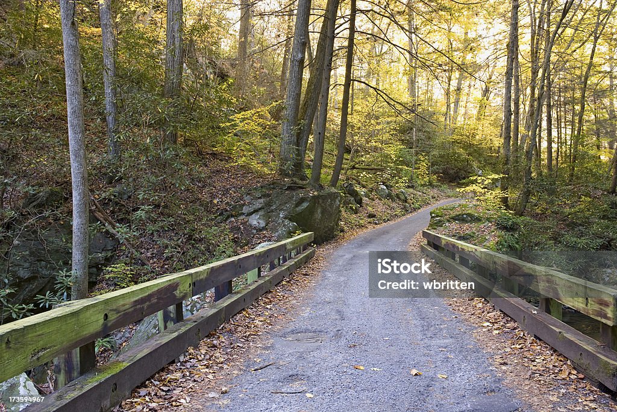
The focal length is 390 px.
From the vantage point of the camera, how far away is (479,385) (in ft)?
11.4

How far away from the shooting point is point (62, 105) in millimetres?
11312

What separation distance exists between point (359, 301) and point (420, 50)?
14.9m

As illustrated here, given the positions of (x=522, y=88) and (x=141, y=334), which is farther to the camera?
(x=522, y=88)

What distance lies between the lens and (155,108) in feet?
35.2

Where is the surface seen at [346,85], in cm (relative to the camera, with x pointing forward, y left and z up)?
(1450, -141, 444)

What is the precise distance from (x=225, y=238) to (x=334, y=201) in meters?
4.95

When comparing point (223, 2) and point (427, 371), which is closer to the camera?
point (427, 371)

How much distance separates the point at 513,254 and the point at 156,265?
8914 mm

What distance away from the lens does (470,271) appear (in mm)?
6879

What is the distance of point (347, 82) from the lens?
14438 millimetres

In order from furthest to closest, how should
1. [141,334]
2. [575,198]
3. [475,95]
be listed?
[475,95], [575,198], [141,334]

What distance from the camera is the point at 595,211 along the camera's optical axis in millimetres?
12828

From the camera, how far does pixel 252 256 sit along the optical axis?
19.8 feet

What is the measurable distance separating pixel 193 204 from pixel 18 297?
4.89 meters

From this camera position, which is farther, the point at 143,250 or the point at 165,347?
the point at 143,250

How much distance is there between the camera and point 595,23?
15.8 meters

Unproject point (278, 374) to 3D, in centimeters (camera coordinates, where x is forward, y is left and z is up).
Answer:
(374, 29, -161)

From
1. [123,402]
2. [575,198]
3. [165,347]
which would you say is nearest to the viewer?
[123,402]

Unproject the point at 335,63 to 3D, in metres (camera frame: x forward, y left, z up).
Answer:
(28.02, -1.95, 10.17)

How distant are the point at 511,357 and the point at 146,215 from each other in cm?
901

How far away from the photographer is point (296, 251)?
32.1 ft

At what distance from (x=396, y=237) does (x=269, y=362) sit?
36.9ft
